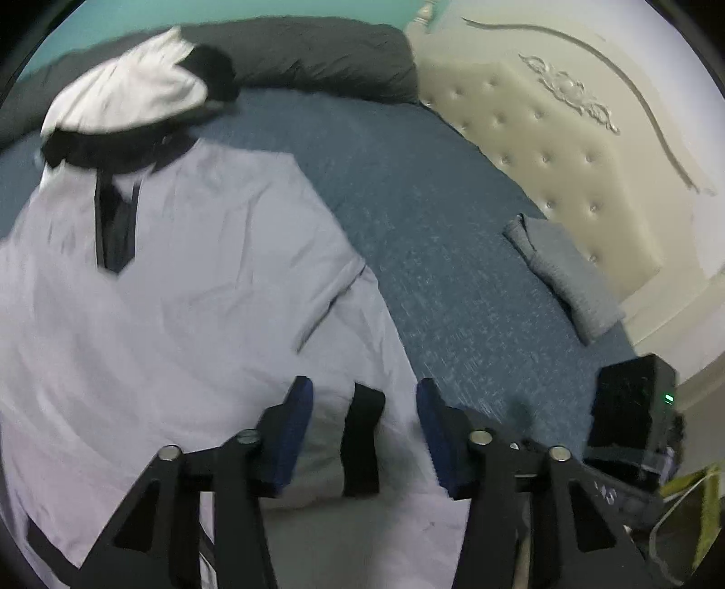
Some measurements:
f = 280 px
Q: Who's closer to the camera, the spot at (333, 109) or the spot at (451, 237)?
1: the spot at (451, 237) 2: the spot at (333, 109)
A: 1: the spot at (451, 237)
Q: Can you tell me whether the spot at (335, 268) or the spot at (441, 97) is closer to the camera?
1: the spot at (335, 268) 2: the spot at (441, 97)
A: 1: the spot at (335, 268)
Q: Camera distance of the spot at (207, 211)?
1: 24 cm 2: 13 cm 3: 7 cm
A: 1: 24 cm
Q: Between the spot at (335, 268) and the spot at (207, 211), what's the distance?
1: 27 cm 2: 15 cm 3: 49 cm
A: 2: 15 cm
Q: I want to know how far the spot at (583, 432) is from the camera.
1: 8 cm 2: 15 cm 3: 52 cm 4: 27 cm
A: 4: 27 cm
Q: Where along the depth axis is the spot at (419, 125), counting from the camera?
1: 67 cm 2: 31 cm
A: 1: 67 cm
